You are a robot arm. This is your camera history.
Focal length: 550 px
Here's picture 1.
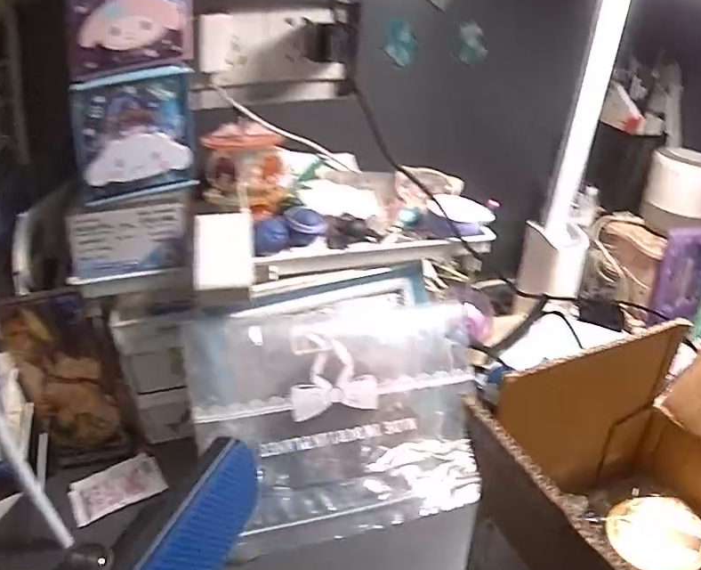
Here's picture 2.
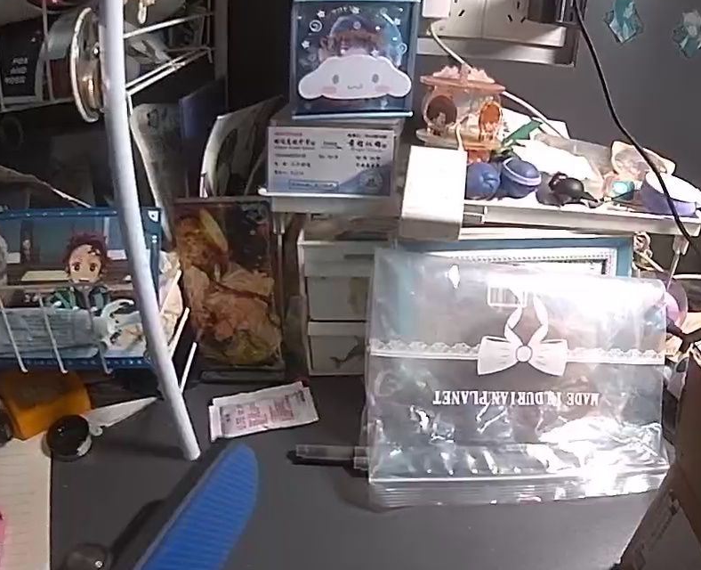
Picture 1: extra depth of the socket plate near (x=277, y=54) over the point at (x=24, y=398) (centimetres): 12.9
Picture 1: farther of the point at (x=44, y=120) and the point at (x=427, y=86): point at (x=427, y=86)
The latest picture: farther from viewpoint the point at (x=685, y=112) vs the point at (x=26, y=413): point at (x=685, y=112)
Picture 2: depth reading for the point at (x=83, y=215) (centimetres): 36.5
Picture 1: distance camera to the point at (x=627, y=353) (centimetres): 27.3
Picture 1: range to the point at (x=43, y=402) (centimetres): 39.9
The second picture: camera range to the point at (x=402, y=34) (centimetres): 35.4
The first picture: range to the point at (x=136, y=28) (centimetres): 31.9
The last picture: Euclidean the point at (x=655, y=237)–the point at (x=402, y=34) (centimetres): 26.4
